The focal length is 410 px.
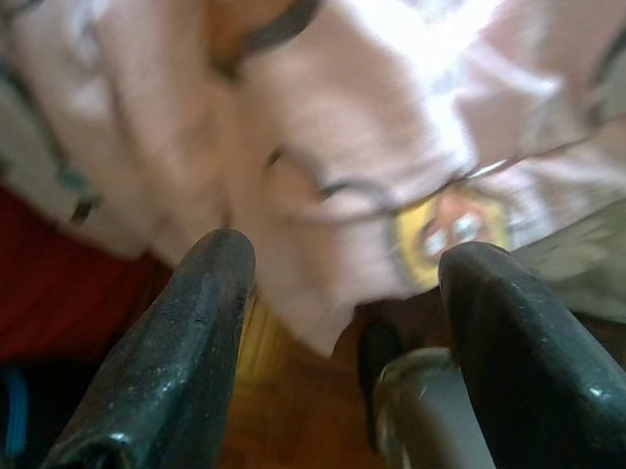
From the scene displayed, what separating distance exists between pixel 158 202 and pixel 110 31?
4.03 inches

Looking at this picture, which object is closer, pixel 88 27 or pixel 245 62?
pixel 245 62

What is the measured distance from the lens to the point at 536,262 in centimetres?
26.7

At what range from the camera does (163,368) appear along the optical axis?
5.7cm

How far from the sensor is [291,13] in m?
0.151

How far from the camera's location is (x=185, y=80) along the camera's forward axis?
0.208 m

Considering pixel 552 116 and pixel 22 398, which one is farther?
pixel 22 398

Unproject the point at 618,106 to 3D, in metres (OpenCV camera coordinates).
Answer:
(0.153, -0.064, 0.200)

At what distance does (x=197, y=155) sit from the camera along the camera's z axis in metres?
0.221

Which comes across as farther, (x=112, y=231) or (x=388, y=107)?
(x=112, y=231)

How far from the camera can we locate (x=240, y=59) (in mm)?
168

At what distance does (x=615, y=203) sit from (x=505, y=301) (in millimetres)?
215

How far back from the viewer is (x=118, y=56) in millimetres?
217

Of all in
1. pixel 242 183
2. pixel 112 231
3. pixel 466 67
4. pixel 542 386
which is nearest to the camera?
pixel 542 386

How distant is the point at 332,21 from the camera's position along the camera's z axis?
14.9 centimetres

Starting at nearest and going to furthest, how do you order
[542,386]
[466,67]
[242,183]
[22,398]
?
[542,386]
[466,67]
[242,183]
[22,398]

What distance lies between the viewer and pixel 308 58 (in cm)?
15.4

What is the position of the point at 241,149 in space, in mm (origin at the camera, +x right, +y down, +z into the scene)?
(-34, -40, 193)

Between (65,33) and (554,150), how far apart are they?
0.263 metres

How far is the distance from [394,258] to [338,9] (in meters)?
0.100

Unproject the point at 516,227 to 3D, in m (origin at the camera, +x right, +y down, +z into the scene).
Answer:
(0.107, -0.003, 0.212)

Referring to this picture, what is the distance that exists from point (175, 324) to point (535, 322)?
0.186 ft

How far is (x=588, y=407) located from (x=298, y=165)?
13.1cm
